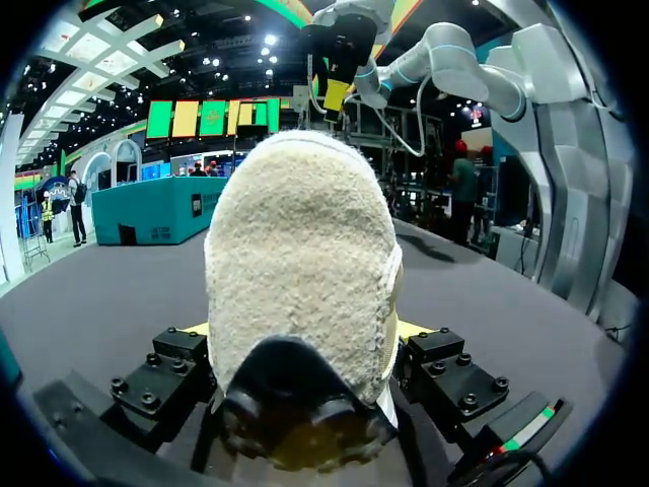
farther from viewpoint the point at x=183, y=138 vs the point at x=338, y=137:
The point at x=183, y=138
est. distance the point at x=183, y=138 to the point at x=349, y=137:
4.12 m
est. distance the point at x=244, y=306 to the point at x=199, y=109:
5.65 m
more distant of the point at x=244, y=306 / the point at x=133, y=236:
The point at x=133, y=236
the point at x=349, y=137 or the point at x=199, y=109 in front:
The point at x=349, y=137
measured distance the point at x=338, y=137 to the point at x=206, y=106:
3.87 m
